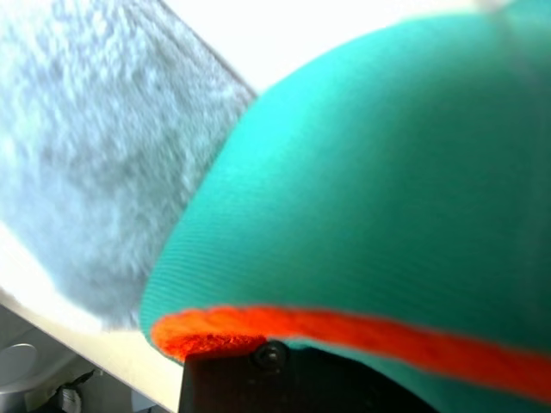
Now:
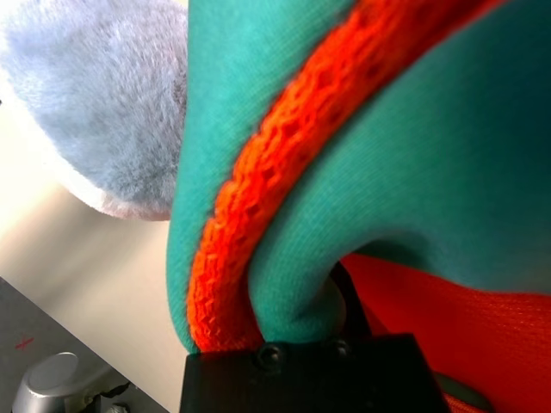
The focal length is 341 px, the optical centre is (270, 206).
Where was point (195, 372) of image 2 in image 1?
on the gripper
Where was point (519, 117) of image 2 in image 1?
out of view
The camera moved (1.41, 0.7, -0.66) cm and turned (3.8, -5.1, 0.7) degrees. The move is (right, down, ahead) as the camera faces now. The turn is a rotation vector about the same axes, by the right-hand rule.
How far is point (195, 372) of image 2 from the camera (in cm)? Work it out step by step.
Same point in image 1: it moves with the camera, so can't triangulate
Depth by eye: about 7.1 cm
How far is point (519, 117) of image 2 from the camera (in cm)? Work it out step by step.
Same point in image 1: out of view, so can't triangulate
Depth by eye: about 5.2 cm
